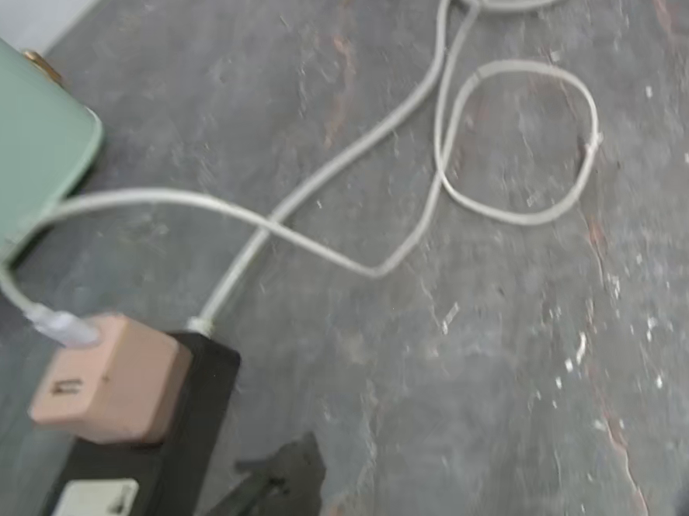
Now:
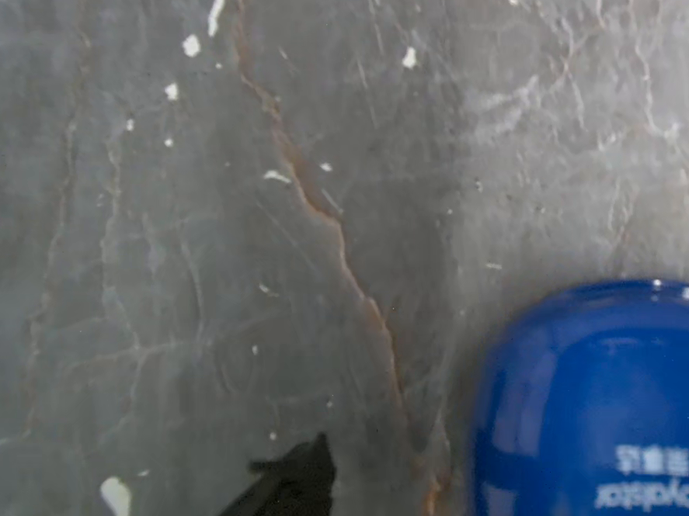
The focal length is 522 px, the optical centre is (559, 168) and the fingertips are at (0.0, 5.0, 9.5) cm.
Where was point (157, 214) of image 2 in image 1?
[545, 436]
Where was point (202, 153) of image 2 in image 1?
[568, 411]
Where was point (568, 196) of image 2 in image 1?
out of view
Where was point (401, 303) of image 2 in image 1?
[653, 493]
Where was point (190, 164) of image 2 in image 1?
[562, 415]
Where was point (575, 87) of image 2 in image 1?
out of view
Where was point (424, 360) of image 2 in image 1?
out of view
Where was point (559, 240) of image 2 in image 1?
out of view
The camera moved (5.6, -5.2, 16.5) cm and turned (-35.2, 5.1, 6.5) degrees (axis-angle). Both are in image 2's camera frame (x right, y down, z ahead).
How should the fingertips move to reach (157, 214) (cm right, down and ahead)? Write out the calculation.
In image 1: (545, 436)
Lens distortion: small
Without the rotation = (545, 436) rotated by (35.2, -5.1, -6.5) degrees = (511, 98)
Shift in x = 511 - 157 = 354 px
Pixels from centre = 511 - 559 = -48 px
Depth = (focal length * move right - pixels from centre * move ahead) / shift = (522 * 5.6 - (-48) * 16.5) / 354 = (2923.2 - (-792)) / 354 = 3715.2 / 354 = 10.5 cm
Right of the camera = (x - centre x) * depth / focal length = (157 - 559) * 10.5 / 522 = -8.1 cm
Down from the camera = (y - centre y) * depth / focal length = (214 - 168) * 10.5 / 522 = 0.9 cm
From the fingertips = (right, down, depth) - fingertips = (-8.1, 0.9, 10.5) - (0.0, 5.0, 9.5) = (-8.1, -4.1, 1.0) cm
Would closing now pinch that exact spot? no
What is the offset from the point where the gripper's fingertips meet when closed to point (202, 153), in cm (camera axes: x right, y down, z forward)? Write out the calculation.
In image 1: (568, 411)
Lens distortion: small
Without the rotation = (568, 411) rotated by (35.2, -5.1, -6.5) degrees = (529, 75)
Shift in x = 529 - 202 = 327 px
Pixels from centre = 529 - 559 = -30 px
Depth = (focal length * move right - pixels from centre * move ahead) / shift = (522 * 5.6 - (-30) * 16.5) / 327 = (2923.2 - (-495)) / 327 = 3418.2 / 327 = 10.5 cm
Right of the camera = (x - centre x) * depth / focal length = (202 - 559) * 10.5 / 522 = -7.2 cm
Down from the camera = (y - centre y) * depth / focal length = (153 - 168) * 10.5 / 522 = -0.3 cm
From the fingertips = (right, down, depth) - fingertips = (-7.2, -0.3, 10.5) - (0.0, 5.0, 9.5) = (-7.2, -5.3, 1.0) cm
Would closing now pinch that exact spot? no
